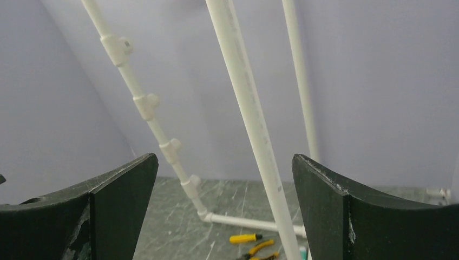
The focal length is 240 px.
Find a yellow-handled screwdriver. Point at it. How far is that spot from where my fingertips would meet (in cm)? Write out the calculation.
Where the fingertips would meet: at (224, 158), depth ≈ 14.9 cm
Yellow-handled screwdriver: at (240, 238), depth ≈ 70.3 cm
Forward = object depth - fingertip depth = 70.3 - 14.9 = 55.4 cm
Right of the fingertips ≈ 2.5 cm
Down from the fingertips ≈ 31.0 cm
Total distance = sqrt(forward^2 + right^2 + down^2) = sqrt(55.4^2 + 2.5^2 + 31.0^2) = 63.5 cm
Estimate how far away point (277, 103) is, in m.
0.72
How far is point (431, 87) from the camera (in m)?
0.56
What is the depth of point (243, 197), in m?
0.86
